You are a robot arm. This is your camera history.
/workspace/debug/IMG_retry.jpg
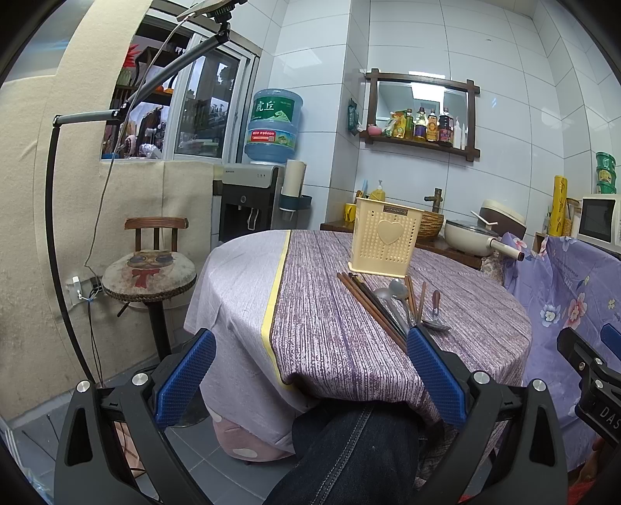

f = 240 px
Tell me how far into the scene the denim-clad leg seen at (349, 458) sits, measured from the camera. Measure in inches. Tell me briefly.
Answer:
Roughly 7 inches.
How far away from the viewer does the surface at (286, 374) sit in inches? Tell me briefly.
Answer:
9 inches or so.
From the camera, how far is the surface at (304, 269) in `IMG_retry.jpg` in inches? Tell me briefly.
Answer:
Around 19 inches.
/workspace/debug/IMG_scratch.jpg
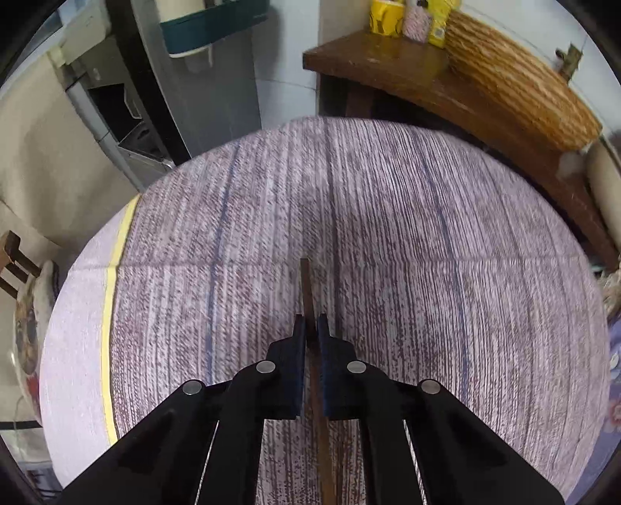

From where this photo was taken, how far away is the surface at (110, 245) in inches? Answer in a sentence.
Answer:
I'd say 6 inches.
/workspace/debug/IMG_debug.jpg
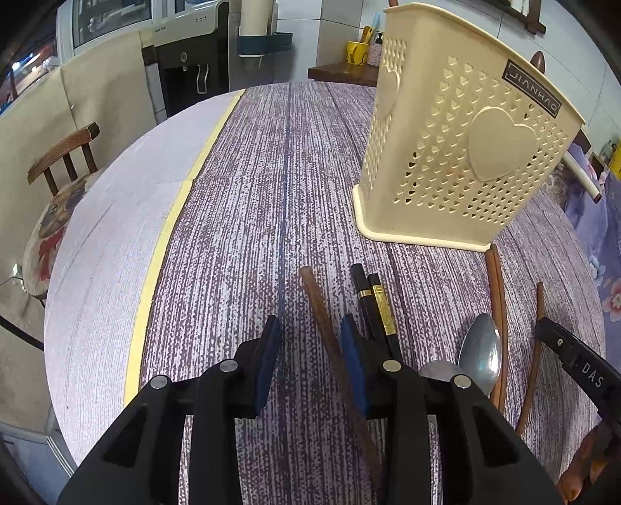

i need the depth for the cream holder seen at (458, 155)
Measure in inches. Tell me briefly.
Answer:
Roughly 4 inches.
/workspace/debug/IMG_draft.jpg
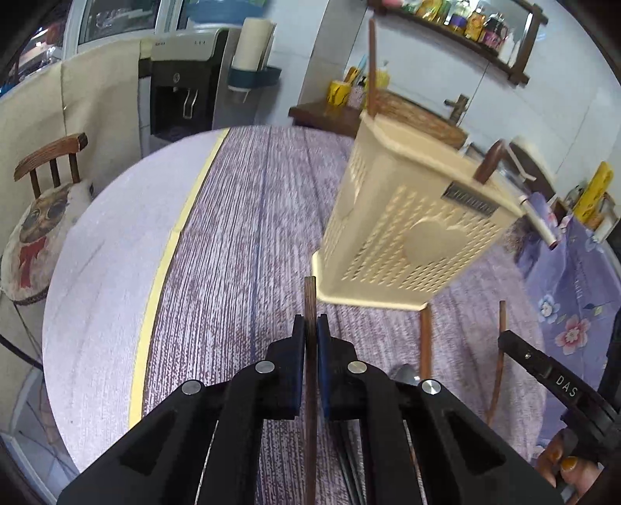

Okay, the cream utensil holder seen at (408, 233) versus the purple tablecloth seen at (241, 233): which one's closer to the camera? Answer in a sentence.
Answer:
The cream utensil holder is the nearer one.
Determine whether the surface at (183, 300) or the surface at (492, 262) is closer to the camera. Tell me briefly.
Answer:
Looks like the surface at (183, 300).
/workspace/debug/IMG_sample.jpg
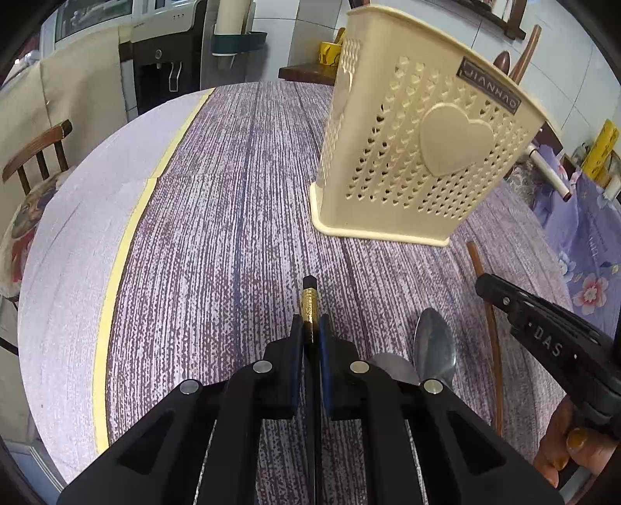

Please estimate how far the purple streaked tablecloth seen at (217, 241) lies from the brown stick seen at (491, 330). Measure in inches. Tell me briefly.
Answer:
Best guess: 9 inches.
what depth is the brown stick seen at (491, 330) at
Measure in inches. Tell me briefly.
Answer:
6 inches from the camera.
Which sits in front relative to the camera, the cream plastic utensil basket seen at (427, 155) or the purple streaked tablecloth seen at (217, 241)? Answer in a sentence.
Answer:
The cream plastic utensil basket is the nearer one.
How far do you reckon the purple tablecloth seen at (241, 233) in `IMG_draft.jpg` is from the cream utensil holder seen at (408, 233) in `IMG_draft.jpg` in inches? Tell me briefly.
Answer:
7 inches or so.
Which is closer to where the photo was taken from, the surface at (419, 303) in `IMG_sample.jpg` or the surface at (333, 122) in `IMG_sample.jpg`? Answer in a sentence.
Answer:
The surface at (333, 122) in `IMG_sample.jpg` is in front.
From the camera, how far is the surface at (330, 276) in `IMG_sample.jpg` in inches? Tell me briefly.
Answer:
Close to 6 inches.
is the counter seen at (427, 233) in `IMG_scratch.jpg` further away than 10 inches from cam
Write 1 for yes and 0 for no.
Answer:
0
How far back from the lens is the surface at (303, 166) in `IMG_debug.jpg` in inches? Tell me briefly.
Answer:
Maybe 8 inches.
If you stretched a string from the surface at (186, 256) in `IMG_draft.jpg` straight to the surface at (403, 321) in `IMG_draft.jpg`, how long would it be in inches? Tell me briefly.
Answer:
About 9 inches, straight-line.
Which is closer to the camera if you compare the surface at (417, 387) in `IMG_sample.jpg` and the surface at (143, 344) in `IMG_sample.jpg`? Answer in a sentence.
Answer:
The surface at (417, 387) in `IMG_sample.jpg` is in front.
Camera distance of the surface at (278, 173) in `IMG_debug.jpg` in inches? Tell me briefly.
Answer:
Depth: 8 inches.
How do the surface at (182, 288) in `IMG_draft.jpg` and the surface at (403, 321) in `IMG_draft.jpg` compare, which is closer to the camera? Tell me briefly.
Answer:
Closer: the surface at (182, 288) in `IMG_draft.jpg`
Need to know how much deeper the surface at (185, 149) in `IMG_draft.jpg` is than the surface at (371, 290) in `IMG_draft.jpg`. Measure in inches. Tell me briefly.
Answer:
Around 5 inches, I think.
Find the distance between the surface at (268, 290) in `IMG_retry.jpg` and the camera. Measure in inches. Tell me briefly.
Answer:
14 inches from the camera.
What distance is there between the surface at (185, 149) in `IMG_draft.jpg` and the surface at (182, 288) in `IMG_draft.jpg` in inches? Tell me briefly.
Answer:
approx 11 inches
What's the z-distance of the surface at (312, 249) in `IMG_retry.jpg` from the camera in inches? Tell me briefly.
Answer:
25 inches, roughly.
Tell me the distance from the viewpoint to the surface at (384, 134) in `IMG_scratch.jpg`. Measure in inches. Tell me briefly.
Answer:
8 inches or so.
